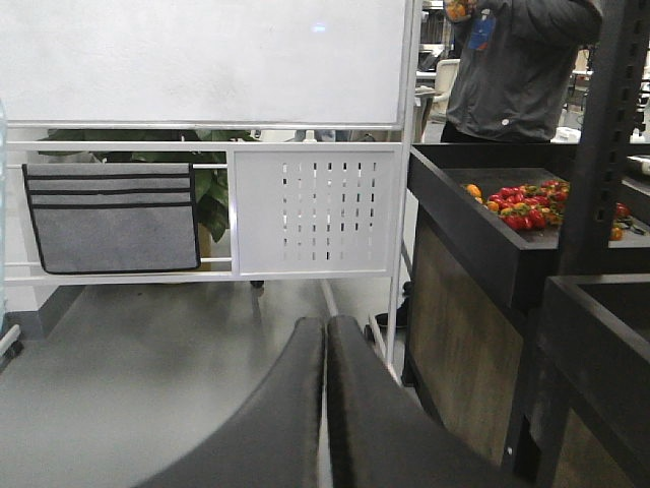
The spot at pixel 620,140 is it farther from camera than the spot at pixel 509,75? Answer yes or no.
no
Give me the depth of the spot at pixel 339,440. A rough figure will do. Reply in plain English.
The photo places the spot at pixel 339,440 at a depth of 91 mm.
Which one is less deep in the scene, the spot at pixel 649,311 or the spot at pixel 476,128? Reply in plain English.
The spot at pixel 649,311 and the spot at pixel 476,128 differ in depth, and the closer of them is the spot at pixel 649,311.
How far away does the spot at pixel 234,26 sit from the point where this was shot? A rough figure will do. Reply in plain English.
The depth of the spot at pixel 234,26 is 1152 mm.
The spot at pixel 239,148 closer than 580 mm to the lens? Answer yes or no.
no
Calculate the distance from the spot at pixel 509,75 to the spot at pixel 476,128. A rough figure will do. Reply in plain English.
The direct distance between the spot at pixel 509,75 and the spot at pixel 476,128 works out to 166 mm.
Please determine how far apart the spot at pixel 649,311 and the spot at pixel 620,140 are. A rough figure will do. Reply in plain English.
A string stretched from the spot at pixel 649,311 to the spot at pixel 620,140 would measure 237 mm.
